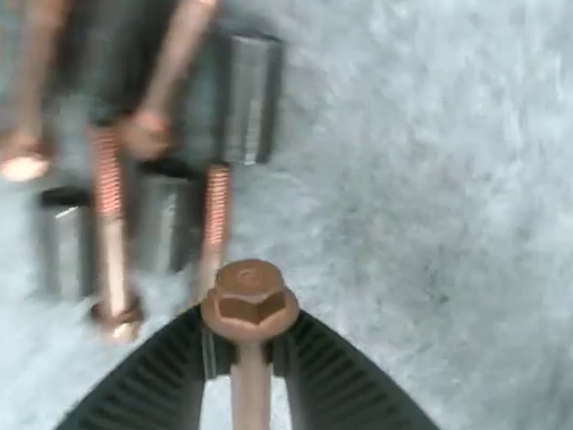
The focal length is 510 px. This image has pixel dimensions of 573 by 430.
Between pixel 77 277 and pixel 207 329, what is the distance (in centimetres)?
6.6

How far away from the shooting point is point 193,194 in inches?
6.10

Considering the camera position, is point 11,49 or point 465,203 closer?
point 11,49

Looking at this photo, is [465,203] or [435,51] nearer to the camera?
[435,51]

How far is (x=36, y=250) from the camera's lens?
15.9 centimetres

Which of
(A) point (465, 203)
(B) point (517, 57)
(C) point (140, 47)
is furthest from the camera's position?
(A) point (465, 203)

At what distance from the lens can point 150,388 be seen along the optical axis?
9.6cm

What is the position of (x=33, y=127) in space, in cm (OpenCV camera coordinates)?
(-7.1, -2.5, 14.4)

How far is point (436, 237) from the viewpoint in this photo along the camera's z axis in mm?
180

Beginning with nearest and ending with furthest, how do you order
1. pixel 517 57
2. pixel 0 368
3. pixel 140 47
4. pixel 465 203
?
1. pixel 140 47
2. pixel 517 57
3. pixel 465 203
4. pixel 0 368

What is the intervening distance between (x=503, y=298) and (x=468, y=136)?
0.219 feet

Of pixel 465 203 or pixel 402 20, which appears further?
pixel 465 203

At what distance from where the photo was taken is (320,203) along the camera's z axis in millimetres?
172

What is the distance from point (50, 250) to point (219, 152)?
61 mm

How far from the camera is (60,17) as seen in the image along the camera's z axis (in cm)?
13.5

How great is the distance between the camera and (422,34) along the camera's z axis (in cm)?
15.1

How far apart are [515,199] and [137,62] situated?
12.8cm

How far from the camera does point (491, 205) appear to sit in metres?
0.18

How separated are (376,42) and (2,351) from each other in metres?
0.17

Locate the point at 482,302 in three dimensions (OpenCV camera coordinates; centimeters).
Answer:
(7.3, 3.3, 19.3)

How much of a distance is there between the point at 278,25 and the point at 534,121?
86mm

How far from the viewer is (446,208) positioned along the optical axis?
0.18 m

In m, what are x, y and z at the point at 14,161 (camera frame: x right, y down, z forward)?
(-0.076, -0.015, 0.143)
